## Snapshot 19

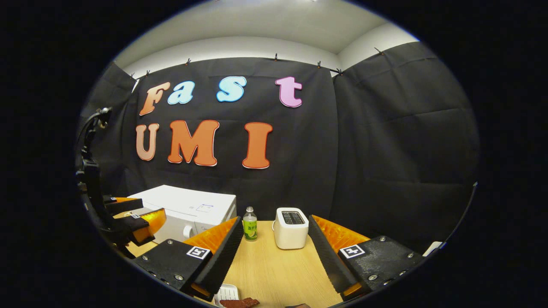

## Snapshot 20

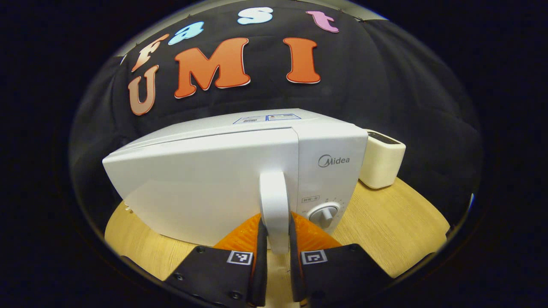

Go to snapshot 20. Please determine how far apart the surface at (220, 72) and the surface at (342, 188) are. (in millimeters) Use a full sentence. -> The real-world distance between the surface at (220, 72) and the surface at (342, 188) is approximately 607mm.
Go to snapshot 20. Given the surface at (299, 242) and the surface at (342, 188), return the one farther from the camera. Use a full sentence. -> Of the surface at (299, 242) and the surface at (342, 188), the more distant from the viewpoint is the surface at (342, 188).
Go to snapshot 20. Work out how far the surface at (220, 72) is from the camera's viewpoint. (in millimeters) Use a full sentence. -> The distance between the lens and the surface at (220, 72) is 441mm.
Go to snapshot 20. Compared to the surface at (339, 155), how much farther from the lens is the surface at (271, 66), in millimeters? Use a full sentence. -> Compared with the surface at (339, 155), the surface at (271, 66) is farther from the lens by 340mm.
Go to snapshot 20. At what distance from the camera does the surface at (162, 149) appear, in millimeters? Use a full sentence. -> As far as I can tell, the surface at (162, 149) is 96mm from the camera.
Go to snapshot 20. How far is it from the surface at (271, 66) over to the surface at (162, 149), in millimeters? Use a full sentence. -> Between the surface at (271, 66) and the surface at (162, 149), the distance is 547mm.
